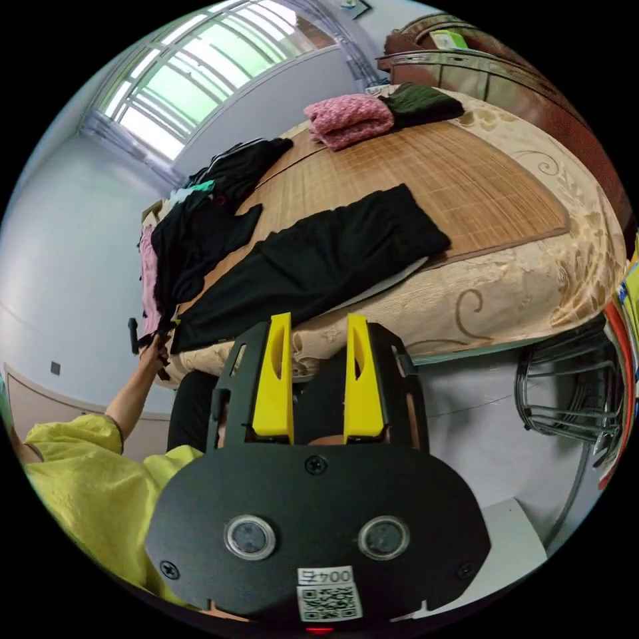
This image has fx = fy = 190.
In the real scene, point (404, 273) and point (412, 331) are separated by 87 mm, point to point.
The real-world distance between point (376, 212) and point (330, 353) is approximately 264 mm.
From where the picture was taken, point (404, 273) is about 241 mm away.
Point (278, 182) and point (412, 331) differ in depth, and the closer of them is point (412, 331).
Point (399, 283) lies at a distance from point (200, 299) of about 622 mm.
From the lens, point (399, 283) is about 256 mm away.
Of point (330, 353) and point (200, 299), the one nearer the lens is point (330, 353).
